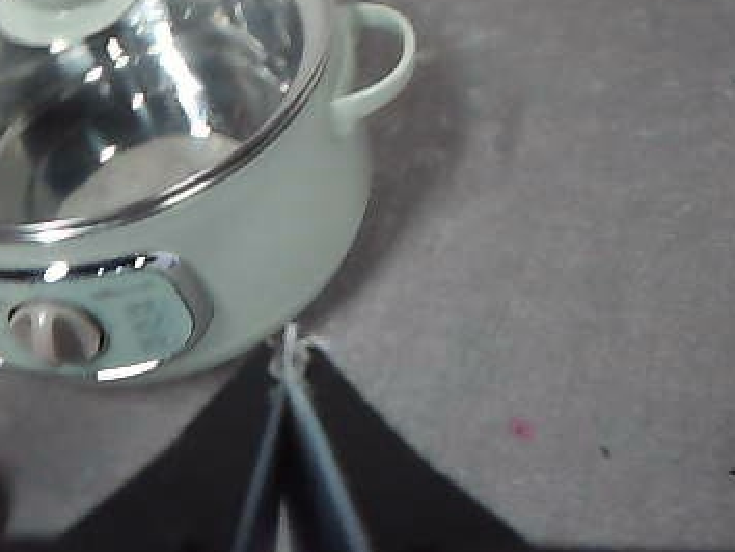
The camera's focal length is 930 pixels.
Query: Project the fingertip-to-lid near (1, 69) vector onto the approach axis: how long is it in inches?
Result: 15.6 inches from the fingertips.
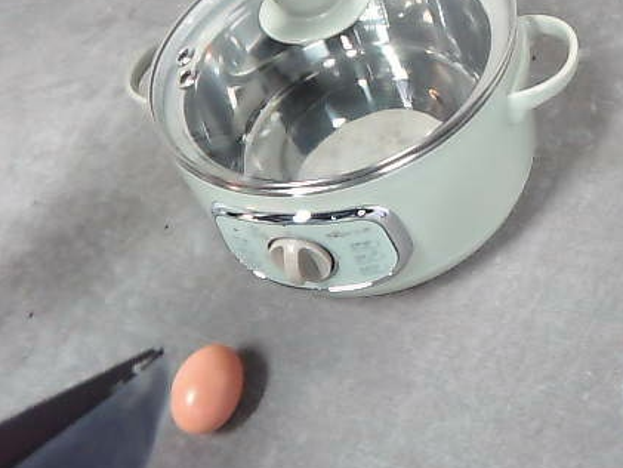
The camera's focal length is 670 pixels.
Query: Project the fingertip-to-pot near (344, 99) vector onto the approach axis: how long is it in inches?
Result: 17.1 inches from the fingertips.
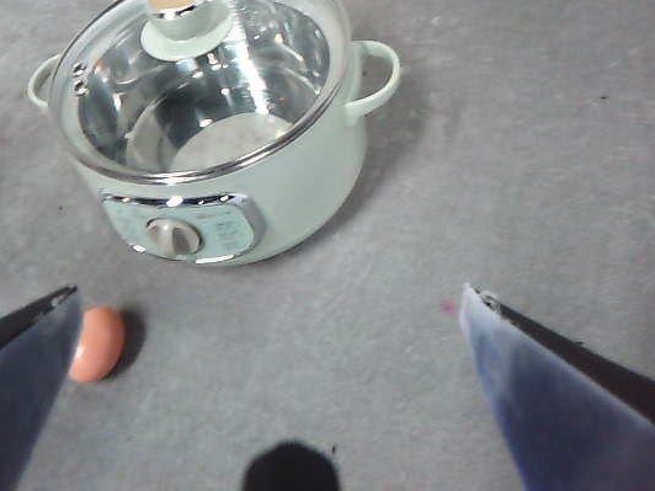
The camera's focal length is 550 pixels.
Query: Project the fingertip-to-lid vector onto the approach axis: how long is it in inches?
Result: 16.7 inches from the fingertips.
